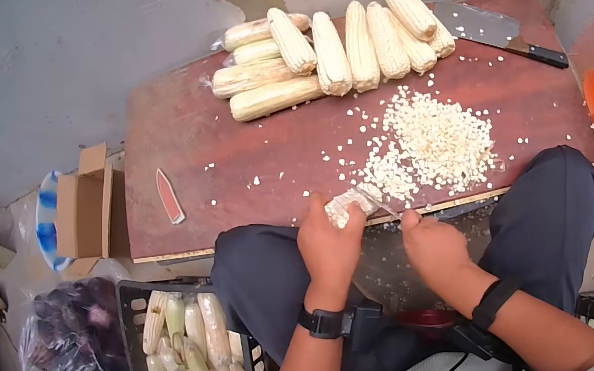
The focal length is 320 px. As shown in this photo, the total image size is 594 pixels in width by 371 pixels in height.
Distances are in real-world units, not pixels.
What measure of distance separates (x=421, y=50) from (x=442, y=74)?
6.5 cm

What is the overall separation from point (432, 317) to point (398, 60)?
18.94 inches

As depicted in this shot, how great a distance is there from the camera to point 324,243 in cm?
38.1

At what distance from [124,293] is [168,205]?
304 millimetres

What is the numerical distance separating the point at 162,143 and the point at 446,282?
581mm

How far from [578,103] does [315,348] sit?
637 millimetres

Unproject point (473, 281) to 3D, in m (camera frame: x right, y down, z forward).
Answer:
(0.201, 0.116, 0.319)

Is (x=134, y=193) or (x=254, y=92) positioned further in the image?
(x=134, y=193)

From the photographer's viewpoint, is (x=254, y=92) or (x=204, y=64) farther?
(x=204, y=64)

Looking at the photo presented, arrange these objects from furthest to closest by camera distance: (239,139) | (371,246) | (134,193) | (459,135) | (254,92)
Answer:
(371,246), (134,193), (239,139), (254,92), (459,135)

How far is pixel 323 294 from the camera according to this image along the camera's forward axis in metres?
0.37

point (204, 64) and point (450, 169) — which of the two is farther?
point (204, 64)

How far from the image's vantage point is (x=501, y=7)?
0.47m

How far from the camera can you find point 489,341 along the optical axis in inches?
11.73

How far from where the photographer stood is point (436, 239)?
371mm

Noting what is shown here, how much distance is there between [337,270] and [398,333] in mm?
198

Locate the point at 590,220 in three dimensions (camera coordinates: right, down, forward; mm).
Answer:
(423, 60, 317)

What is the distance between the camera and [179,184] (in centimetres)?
59.7

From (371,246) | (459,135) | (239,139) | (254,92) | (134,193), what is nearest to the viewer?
(459,135)

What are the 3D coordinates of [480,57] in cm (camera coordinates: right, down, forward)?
(33.0, -24.0, 48.2)

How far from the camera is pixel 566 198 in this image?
31.6 centimetres

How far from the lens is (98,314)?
778mm

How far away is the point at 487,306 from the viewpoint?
0.966ft
